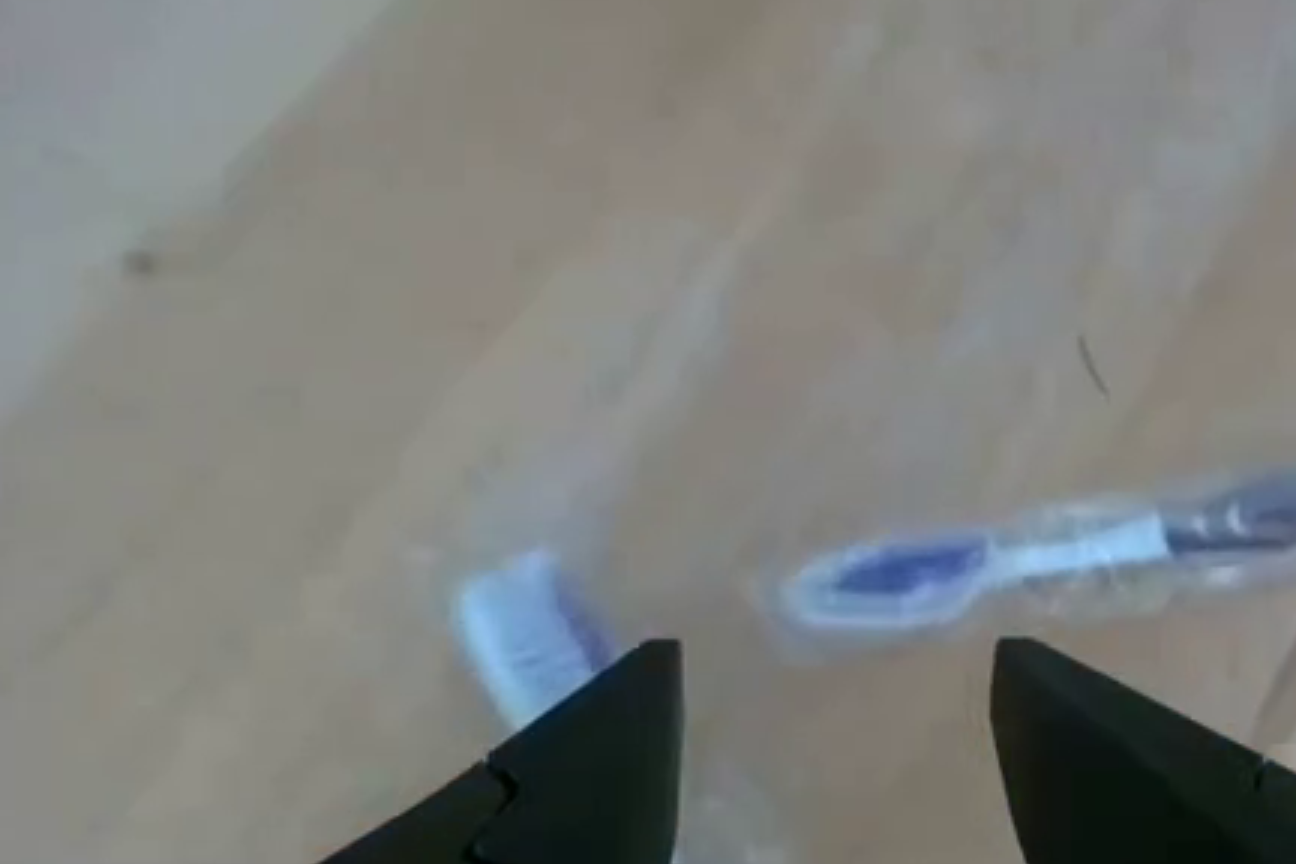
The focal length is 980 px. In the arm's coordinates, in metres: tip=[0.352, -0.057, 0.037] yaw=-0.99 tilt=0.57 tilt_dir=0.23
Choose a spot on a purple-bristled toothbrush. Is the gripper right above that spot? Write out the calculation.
Purple-bristled toothbrush: at (886, 586)
Where the gripper would land: (756, 673)
Offset right in the picture: about 0.019 m
Offset up in the picture: about 0.013 m
Picture right, in the arm's axes = (cos(yaw), sin(yaw)) = (cos(-0.99), sin(-0.99)) = (0.549, -0.836)
Picture up, in the arm's axes = (-sin(yaw), cos(yaw)) = (0.836, 0.549)
Move = offset right * picture right + offset up * picture up = 0.019 * (0.549, -0.836) + 0.013 * (0.836, 0.549) = (0.021, -0.009) m
Target = tip + move = (0.352, -0.057) + (0.021, -0.009) = (0.373, -0.066) m
Length of the move = sqrt(0.021^2 + (-0.009)^2) = 0.023 m
Lined up (within 0.02 m)? 0.023 >= 0.02, so no
